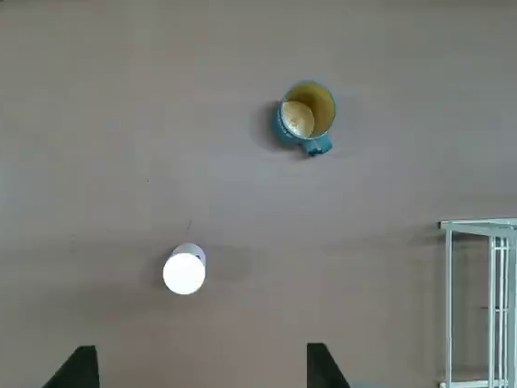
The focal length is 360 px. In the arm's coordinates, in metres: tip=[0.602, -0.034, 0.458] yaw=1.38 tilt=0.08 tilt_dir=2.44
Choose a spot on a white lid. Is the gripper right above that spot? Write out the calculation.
White lid: pixel (184, 273)
Where the gripper would land: (211, 241)
Gap right in the picture ≈ -0.036 m
Gap up in the picture ≈ -0.033 m
Picture right, in the arm's axes = (cos(yaw), sin(yaw)) = (cos(1.38), sin(1.38)) = (0.190, 0.982)
Picture up, in the arm's axes = (-sin(yaw), cos(yaw)) = (-0.982, 0.190)
Move = gap right * picture right + gap up * picture up = -0.036 * (0.190, 0.982) + (-0.033) * (-0.982, 0.190) = (0.026, -0.042) m
Goal = tip + move = (0.602, -0.034) + (0.026, -0.042) = (0.628, -0.076) m
Distance to move = sqrt(0.026^2 + (-0.042)^2) = 0.049 m
Lined up (within 0.02 m)? 0.049 >= 0.02, so no
